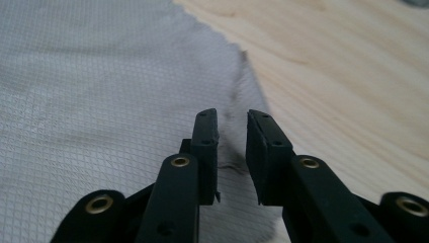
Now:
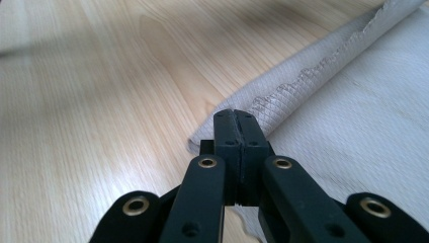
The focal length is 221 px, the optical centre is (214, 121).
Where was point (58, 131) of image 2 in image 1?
out of view
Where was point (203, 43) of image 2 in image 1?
out of view
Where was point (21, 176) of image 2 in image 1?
out of view
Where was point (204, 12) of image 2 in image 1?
out of view
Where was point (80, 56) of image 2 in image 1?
out of view
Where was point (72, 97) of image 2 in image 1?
out of view
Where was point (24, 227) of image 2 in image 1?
out of view
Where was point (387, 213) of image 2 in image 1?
on the gripper
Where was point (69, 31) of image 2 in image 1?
out of view
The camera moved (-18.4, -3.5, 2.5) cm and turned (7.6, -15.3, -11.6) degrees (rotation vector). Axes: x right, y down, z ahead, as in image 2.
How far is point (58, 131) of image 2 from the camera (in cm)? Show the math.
Same point in image 1: out of view, so can't triangulate
Estimated depth ≈ 14.5 cm
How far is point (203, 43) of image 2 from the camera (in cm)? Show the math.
Same point in image 1: out of view, so can't triangulate
Estimated depth ≈ 18.7 cm
